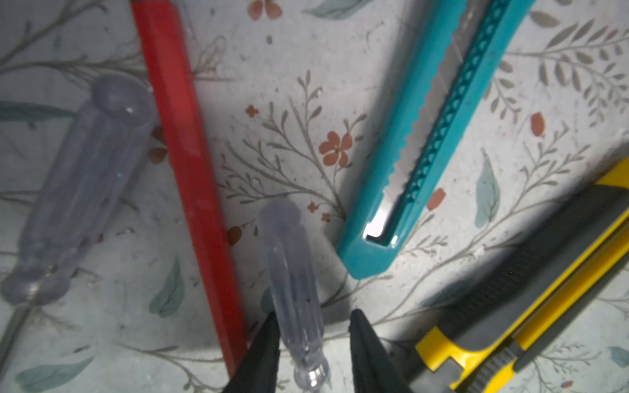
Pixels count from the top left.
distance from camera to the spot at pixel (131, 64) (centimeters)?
Depth: 6.9 cm.
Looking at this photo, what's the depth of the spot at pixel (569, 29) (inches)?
Estimated at 3.2 in.
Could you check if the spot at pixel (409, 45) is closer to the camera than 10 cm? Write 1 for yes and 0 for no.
1
